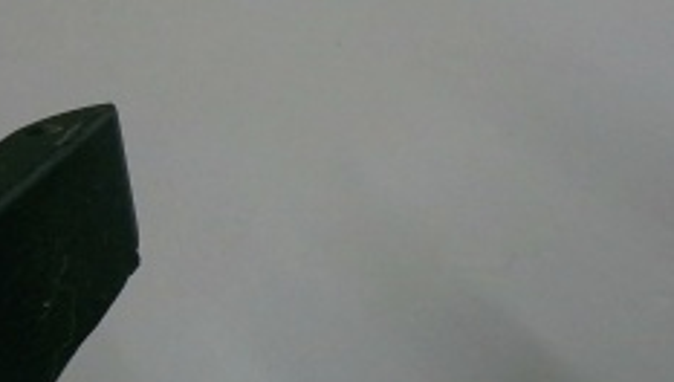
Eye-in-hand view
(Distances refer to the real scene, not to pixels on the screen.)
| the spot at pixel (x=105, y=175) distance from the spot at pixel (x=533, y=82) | 14.9 centimeters |
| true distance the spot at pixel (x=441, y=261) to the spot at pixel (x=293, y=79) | 8.6 centimeters |
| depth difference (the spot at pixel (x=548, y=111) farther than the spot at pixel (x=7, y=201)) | 12.0 centimeters |
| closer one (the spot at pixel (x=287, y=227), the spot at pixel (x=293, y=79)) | The spot at pixel (x=287, y=227) |
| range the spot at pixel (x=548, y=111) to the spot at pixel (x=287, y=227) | 8.6 centimeters |
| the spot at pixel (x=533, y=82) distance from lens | 19.6 centimeters |
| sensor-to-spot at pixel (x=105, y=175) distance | 8.5 centimeters |
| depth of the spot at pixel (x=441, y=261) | 16.6 centimeters |
